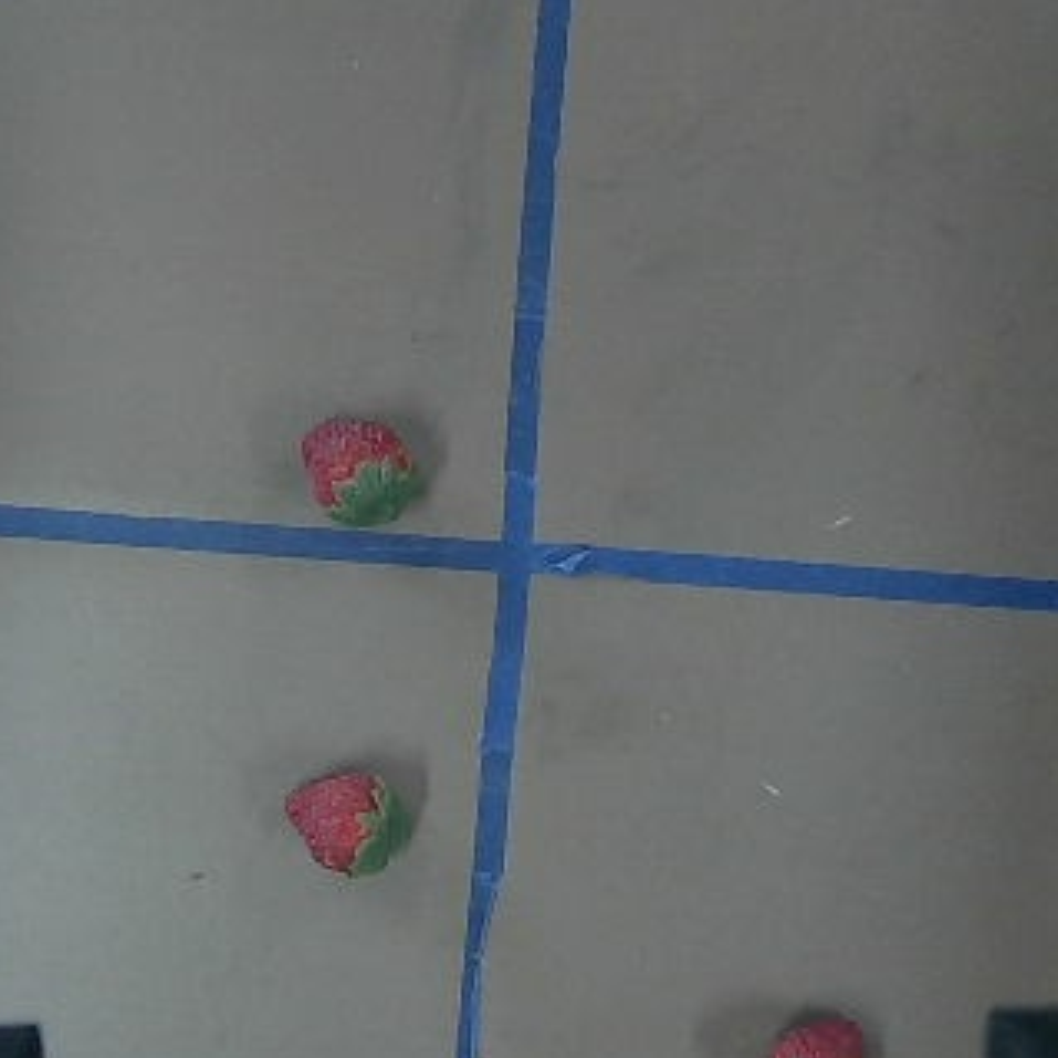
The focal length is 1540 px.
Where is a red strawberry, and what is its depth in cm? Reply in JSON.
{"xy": [359, 462], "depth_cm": 45.8}
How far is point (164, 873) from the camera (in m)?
0.491
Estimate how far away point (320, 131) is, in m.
0.483
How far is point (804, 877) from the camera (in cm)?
49.5
